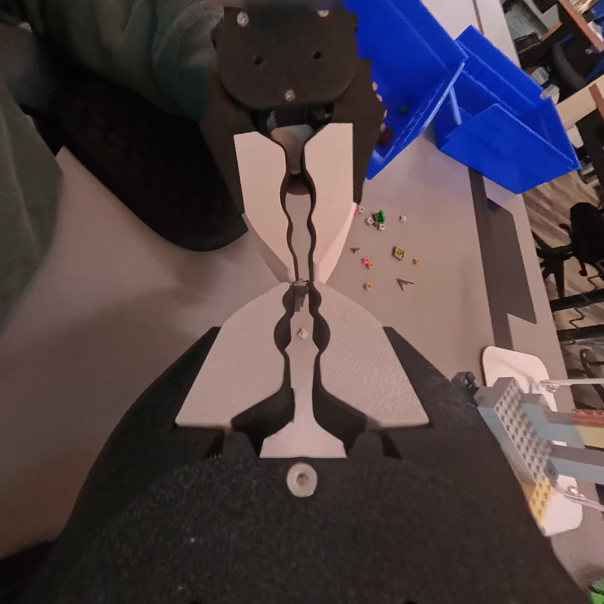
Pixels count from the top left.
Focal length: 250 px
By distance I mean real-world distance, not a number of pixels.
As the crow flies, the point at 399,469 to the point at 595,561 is 567 millimeters.
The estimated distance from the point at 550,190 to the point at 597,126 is 1852 millimeters.
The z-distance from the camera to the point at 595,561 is 339 millimeters.
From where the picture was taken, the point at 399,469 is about 51 millimeters away.
